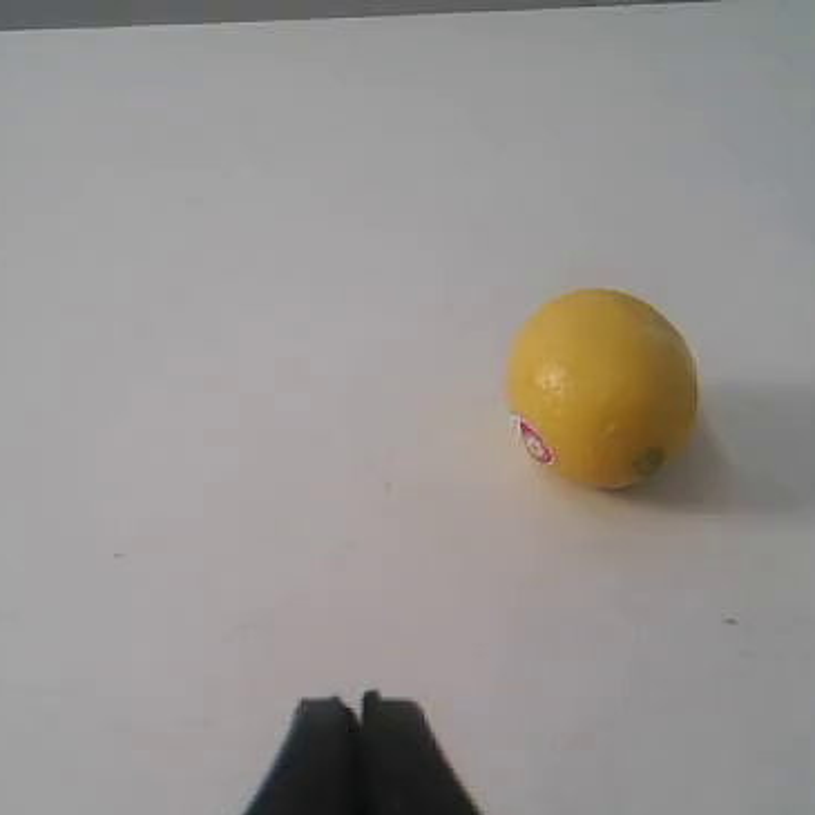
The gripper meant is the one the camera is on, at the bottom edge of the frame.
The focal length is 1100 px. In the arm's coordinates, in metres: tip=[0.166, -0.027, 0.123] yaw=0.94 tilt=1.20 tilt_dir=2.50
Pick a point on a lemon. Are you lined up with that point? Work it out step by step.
Lemon: at (603, 391)
Where the gripper would land if lowered straight down: below the image
Error right in the image ~ 0.074 m
Error up in the image ~ 0.179 m
Image right, in the arm's axes = (cos(yaw), sin(yaw)) = (cos(0.94), sin(0.94)) = (0.590, 0.808)
Image up, in the arm's axes = (-sin(yaw), cos(yaw)) = (-0.808, 0.590)
Move = error right * image right + error up * image up = 0.074 * (0.590, 0.808) + 0.179 * (-0.808, 0.590) = (-0.101, 0.165) m
Goal = tip + move = (0.166, -0.027) + (-0.101, 0.165) = (0.065, 0.138) m
Distance to move = sqrt((-0.101)**2 + 0.165**2) = 0.193 m
Lined up (within 0.02 m)? 0.193 >= 0.02, so no
